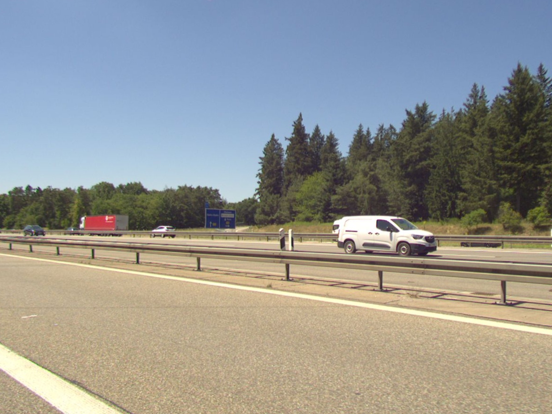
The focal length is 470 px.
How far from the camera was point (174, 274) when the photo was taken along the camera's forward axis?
15.6m

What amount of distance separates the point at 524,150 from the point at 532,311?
7771 centimetres

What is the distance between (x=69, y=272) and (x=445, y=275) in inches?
519

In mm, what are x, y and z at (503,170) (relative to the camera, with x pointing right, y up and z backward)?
(37656, 5857, -75462)

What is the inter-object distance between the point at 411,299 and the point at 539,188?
78.0 meters

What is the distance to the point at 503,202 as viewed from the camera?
254ft

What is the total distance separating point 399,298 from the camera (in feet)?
31.8

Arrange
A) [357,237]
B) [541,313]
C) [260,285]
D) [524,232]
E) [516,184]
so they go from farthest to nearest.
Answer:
[516,184] → [524,232] → [357,237] → [260,285] → [541,313]

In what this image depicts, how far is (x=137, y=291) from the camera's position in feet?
37.8

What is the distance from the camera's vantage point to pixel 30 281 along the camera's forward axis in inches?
555

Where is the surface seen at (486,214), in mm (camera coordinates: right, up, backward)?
(35308, -1308, -76347)

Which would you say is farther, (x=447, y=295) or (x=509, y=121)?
(x=509, y=121)

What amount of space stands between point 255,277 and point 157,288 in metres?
3.73

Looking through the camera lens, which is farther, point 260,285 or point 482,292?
point 260,285

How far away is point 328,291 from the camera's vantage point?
11.0 meters

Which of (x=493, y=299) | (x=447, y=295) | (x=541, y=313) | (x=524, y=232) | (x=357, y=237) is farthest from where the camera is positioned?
(x=524, y=232)

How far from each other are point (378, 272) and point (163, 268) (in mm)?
11444

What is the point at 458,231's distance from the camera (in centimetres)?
7032

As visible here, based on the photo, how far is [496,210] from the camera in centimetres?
7770

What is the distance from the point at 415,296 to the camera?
1021cm

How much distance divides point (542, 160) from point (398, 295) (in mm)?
78076

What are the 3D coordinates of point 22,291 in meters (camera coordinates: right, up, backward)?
(-6.17, -2.01, -11.84)

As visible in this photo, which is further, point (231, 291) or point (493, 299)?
point (231, 291)
